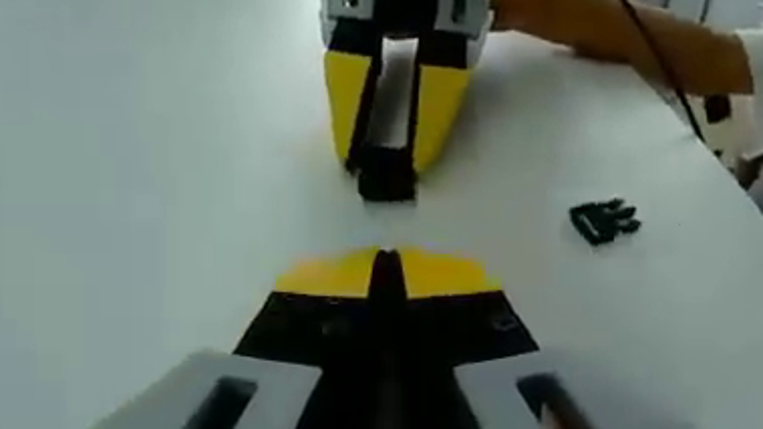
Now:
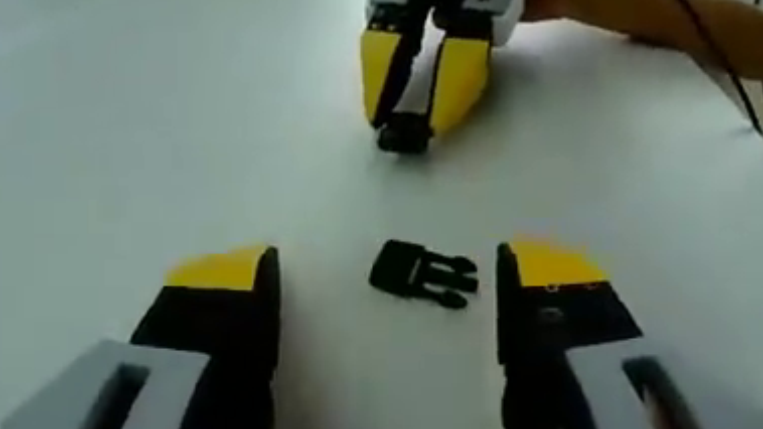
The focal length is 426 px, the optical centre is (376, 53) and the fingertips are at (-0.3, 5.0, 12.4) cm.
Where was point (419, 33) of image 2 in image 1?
[379, 48]
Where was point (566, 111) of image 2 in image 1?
[535, 131]
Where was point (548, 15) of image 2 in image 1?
[501, 27]
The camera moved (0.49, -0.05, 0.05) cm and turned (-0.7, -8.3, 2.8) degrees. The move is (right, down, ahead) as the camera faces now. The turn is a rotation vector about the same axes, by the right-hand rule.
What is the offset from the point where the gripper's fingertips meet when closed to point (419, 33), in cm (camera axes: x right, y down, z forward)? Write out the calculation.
In image 1: (379, 48)
Lens distortion: too large to triangulate
Depth by eye ≈ 22.8 cm
Right of the camera = (x − centre x) × depth / focal length = (419 − 376) × 22.8 / 426 = 2.3 cm
Down from the camera = (y − centre y) × depth / focal length = (33 − 53) × 22.8 / 426 = -1.1 cm
Offset = (right, down, depth) − fingertips = (2.3, -1.1, 22.8) − (-0.3, 5.0, 12.4) = (2.6, -6.1, 10.4) cm
If I closed now, would that point be between the fingertips? no
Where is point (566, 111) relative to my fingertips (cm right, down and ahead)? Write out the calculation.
In image 1: (535, 131)
Lens distortion: too large to triangulate
Depth by eye ≈ 21.8 cm
Right of the camera ≈ 10.6 cm
Down from the camera ≈ 3.3 cm
Offset = (right, down, depth) − fingertips = (10.6, 3.3, 21.8) − (-0.3, 5.0, 12.4) = (10.9, -1.7, 9.4) cm
If I closed now, would that point be between the fingertips? no
